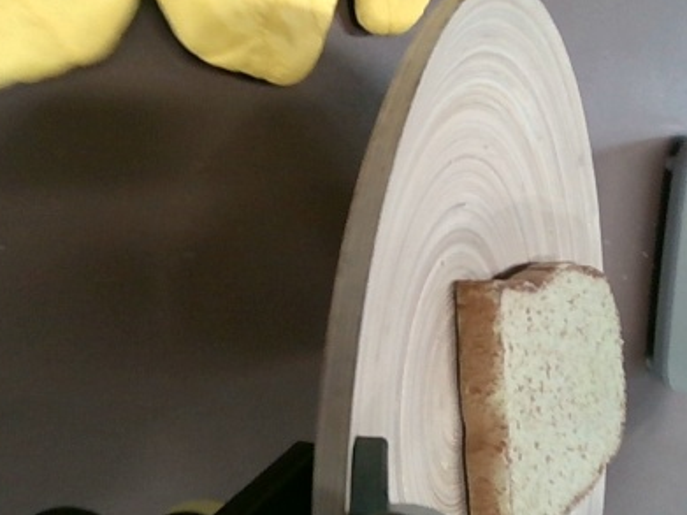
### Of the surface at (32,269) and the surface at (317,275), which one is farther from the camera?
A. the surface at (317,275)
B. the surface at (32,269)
A

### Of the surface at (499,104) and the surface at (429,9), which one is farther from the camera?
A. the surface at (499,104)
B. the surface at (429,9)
B

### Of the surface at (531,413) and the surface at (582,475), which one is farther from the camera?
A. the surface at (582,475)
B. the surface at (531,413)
A

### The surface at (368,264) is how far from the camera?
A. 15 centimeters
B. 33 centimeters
A

